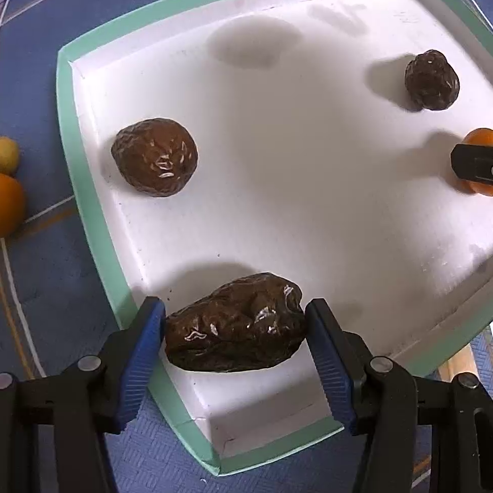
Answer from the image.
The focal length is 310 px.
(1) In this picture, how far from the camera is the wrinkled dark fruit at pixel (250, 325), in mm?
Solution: The wrinkled dark fruit at pixel (250, 325) sits about 103 mm away.
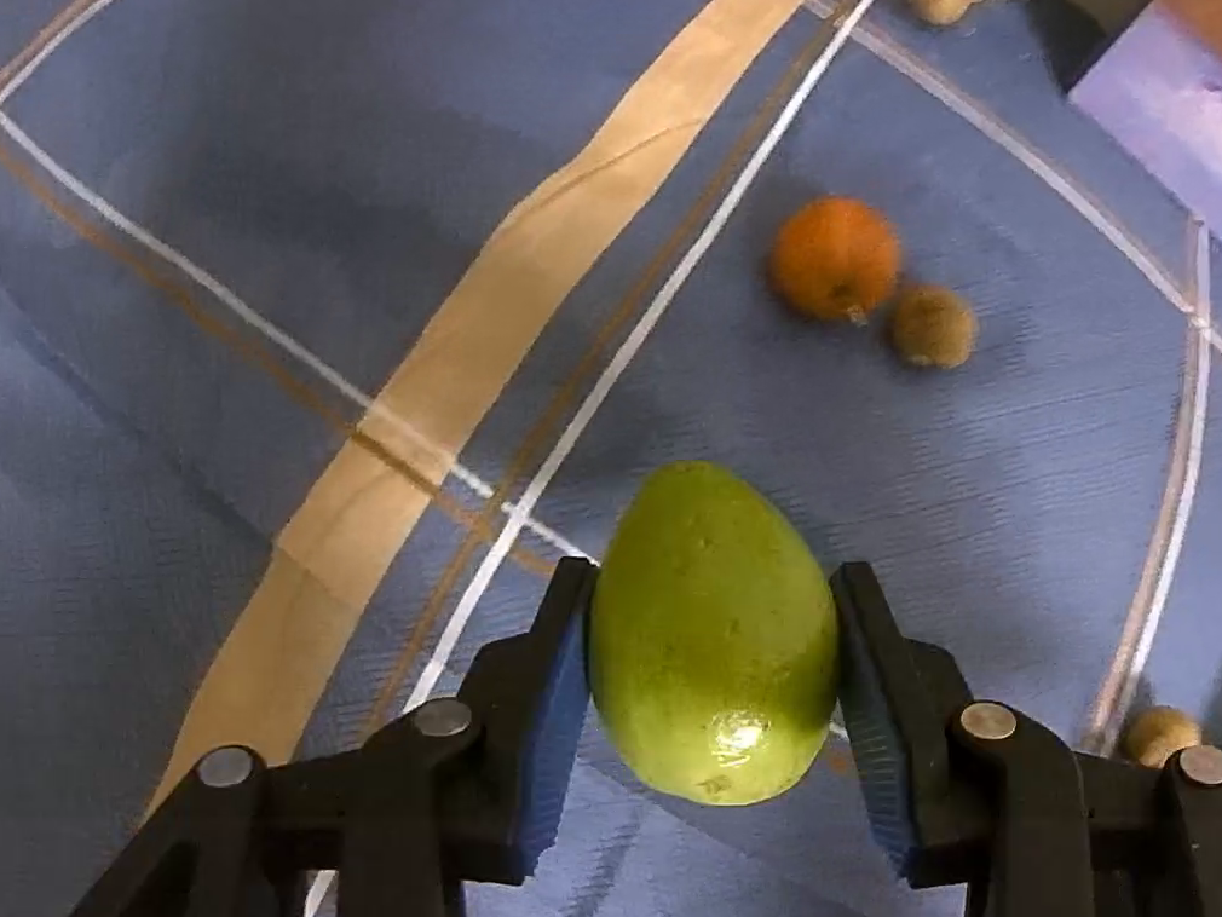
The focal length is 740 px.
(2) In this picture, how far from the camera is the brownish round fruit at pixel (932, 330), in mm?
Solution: The brownish round fruit at pixel (932, 330) sits about 207 mm away.
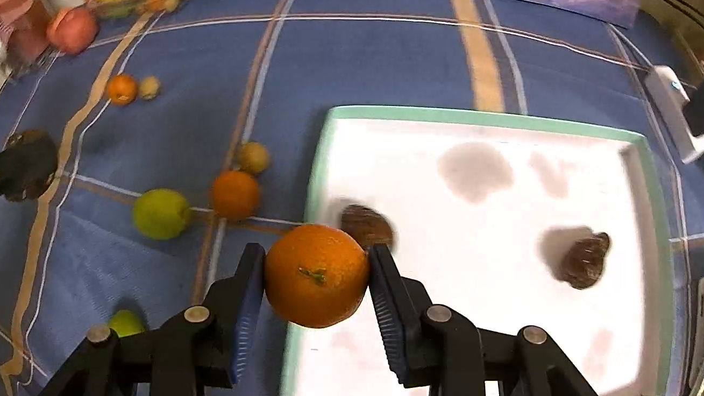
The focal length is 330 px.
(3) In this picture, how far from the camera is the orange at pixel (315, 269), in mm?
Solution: The orange at pixel (315, 269) sits about 99 mm away.
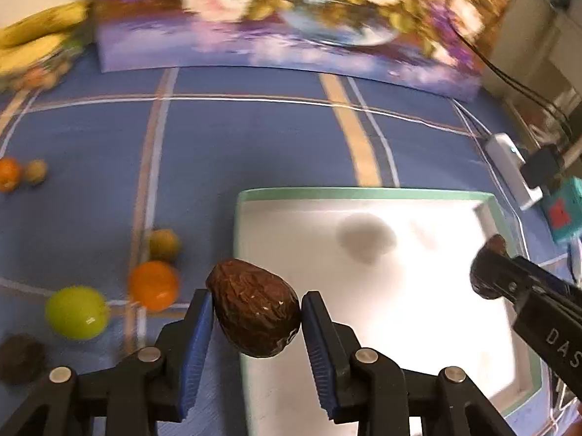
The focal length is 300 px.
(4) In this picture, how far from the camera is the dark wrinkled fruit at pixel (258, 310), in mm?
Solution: The dark wrinkled fruit at pixel (258, 310) sits about 103 mm away.
